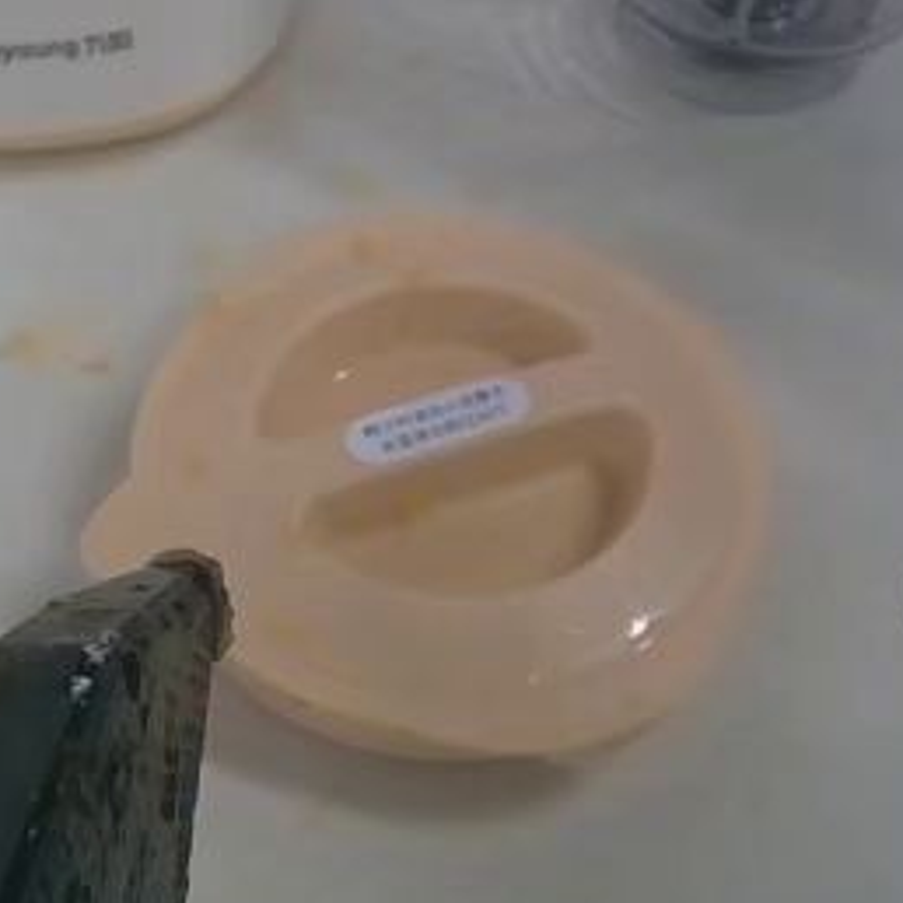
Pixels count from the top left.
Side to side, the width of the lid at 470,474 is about 132 millimetres.
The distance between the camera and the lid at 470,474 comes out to 279 millimetres.
